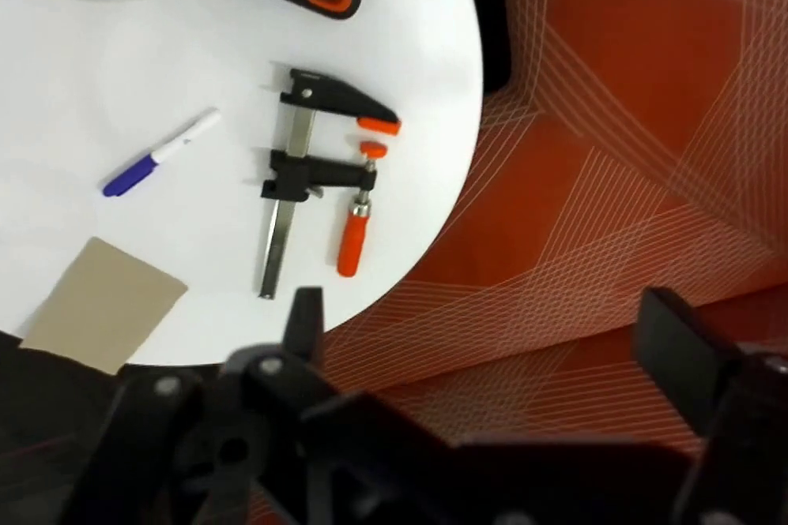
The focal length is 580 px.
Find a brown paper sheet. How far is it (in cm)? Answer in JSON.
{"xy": [106, 306], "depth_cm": 62.0}
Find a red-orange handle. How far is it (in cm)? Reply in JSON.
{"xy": [352, 243], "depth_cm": 60.1}
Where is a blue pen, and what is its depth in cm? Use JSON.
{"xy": [133, 174], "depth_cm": 53.2}
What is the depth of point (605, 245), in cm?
103.6
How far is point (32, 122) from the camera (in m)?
0.498
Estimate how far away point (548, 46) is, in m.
0.875
